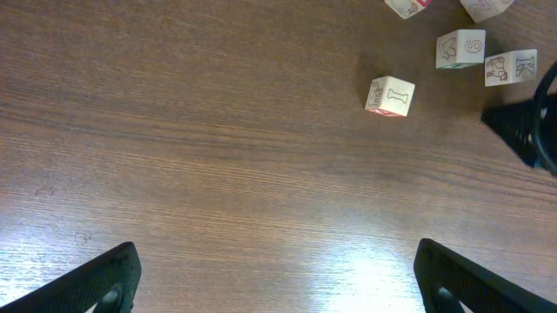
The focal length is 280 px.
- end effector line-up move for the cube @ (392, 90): 10.3 centimeters to the right, then 1.4 centimeters up
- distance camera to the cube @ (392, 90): 25.6 centimeters
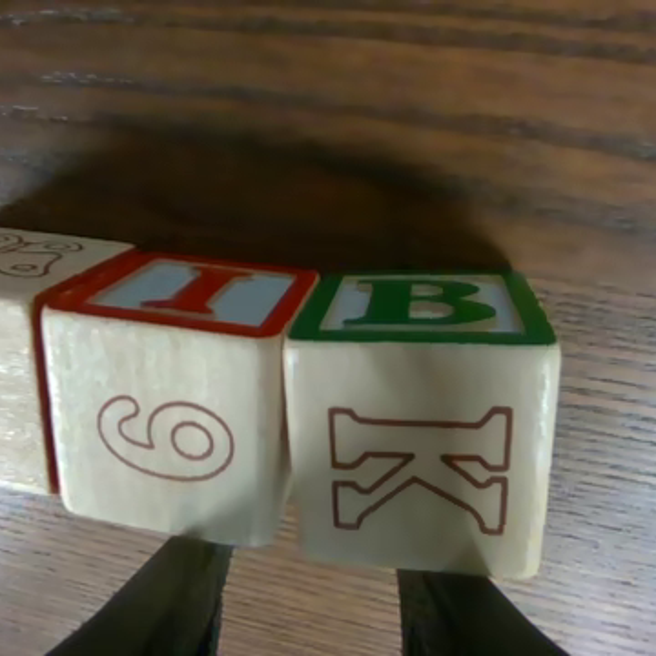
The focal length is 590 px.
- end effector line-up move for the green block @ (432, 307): 1.6 centimeters to the right, then 4.2 centimeters up
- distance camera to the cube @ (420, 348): 6.3 centimeters
